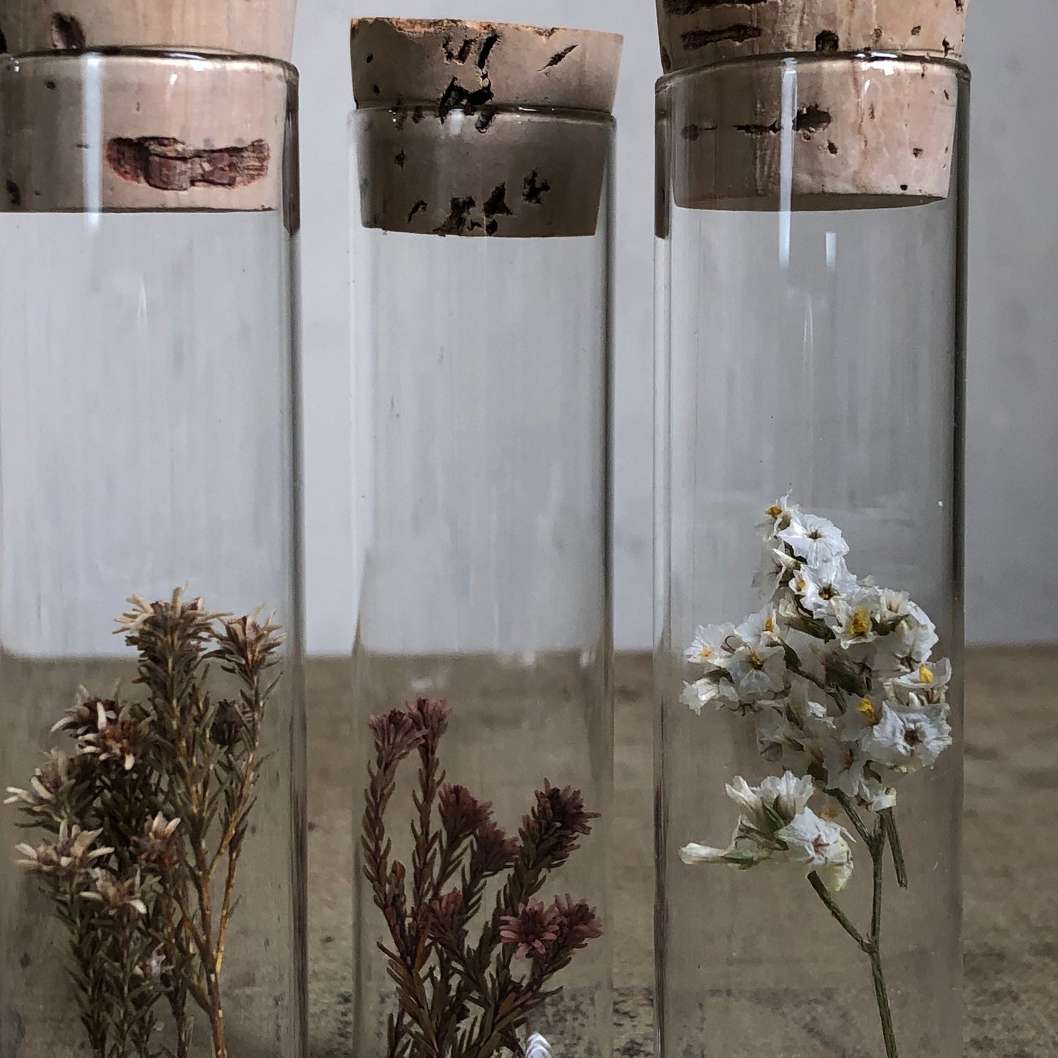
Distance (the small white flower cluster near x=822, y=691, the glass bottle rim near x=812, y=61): 0.060m
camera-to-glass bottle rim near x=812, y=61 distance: 0.215m
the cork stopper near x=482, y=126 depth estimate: 0.227m
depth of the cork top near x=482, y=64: 0.226m
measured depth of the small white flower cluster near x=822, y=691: 0.218m
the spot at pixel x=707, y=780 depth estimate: 0.231m
